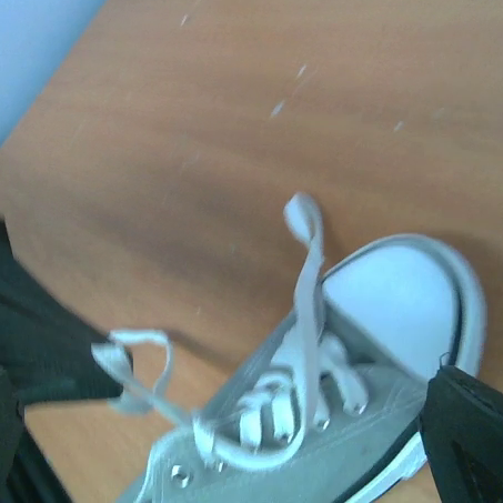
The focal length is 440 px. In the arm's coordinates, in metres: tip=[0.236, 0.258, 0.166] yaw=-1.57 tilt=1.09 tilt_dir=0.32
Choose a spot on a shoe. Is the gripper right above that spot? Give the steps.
Shoe: pixel (313, 422)
Spot straight below the gripper: (368, 446)
Gap right in the picture ≈ -0.018 m
Gap up in the picture ≈ 0.009 m
Picture right, in the arm's axes = (cos(yaw), sin(yaw)) = (cos(-1.57), sin(-1.57)) = (0.001, -1.000)
Picture up, in the arm's axes = (-sin(yaw), cos(yaw)) = (1.000, 0.001)
Move = gap right × picture right + gap up × picture up = -0.018 × (0.001, -1.000) + 0.009 × (1.000, 0.001) = (0.009, 0.018) m
New position = tip + move = (0.236, 0.258) + (0.009, 0.018) = (0.245, 0.276) m
Distance to move = √(0.009² + 0.018²) = 0.02012 m
Lined up (within 0.02 m)? 0.02012 ≥ 0.02, so no
